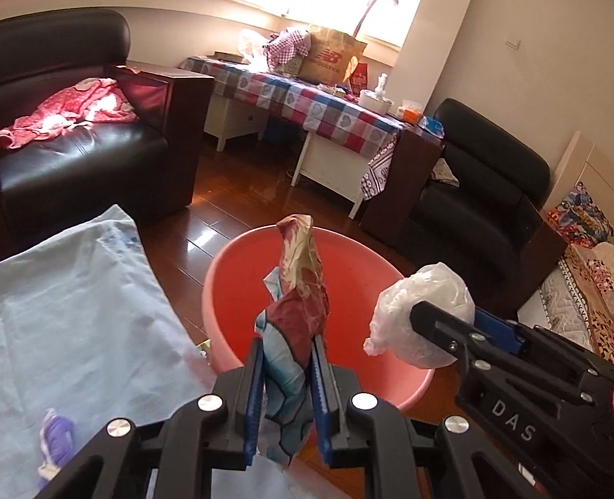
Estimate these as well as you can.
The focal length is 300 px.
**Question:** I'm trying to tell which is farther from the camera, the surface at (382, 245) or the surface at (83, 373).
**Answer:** surface at (382, 245)

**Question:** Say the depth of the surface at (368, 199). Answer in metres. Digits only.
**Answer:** 1.35

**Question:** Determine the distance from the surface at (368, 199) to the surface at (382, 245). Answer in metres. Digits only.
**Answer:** 0.24

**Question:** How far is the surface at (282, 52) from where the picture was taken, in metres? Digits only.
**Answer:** 1.45

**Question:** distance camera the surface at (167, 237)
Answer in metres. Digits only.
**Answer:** 1.01

